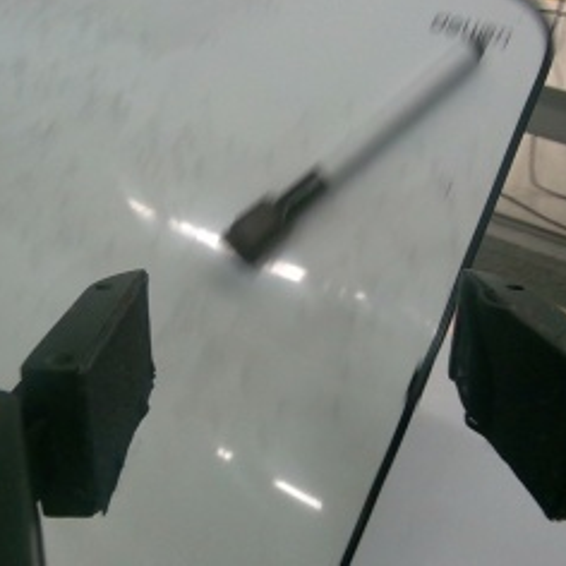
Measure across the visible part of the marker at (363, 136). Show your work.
Physical span ~ 12.1 cm
Edge pixels: (236, 249), (471, 41)
Span in the image = sqrt((471 - 236)**2 + (249 - 41)**2) = 314 px
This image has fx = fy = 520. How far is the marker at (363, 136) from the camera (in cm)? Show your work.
Depth = focal length * physical span / span in the image = 520 * 12.1 / 314 = 20.0 cm
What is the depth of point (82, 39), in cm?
24.1
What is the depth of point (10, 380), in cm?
21.9
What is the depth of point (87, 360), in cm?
7.0
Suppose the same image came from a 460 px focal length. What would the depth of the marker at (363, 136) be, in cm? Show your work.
Depth = focal length * physical span / span in the image = 460 * 12.1 / 314 = 17.7 cm
